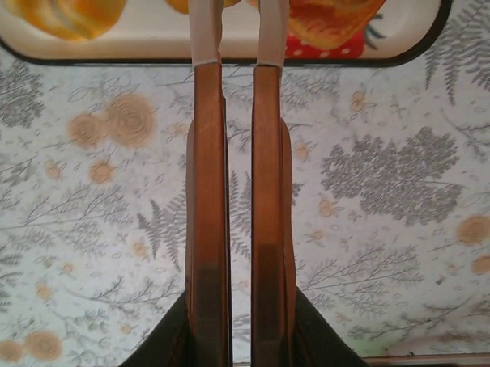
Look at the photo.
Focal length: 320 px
[request] In which lateral direction, left or right, does the tray at [151, 34] sit relative to the gripper?
[reply] left
[request] What's the camera's distance to the tray at [151, 34]?
[reply] 25.3 centimeters
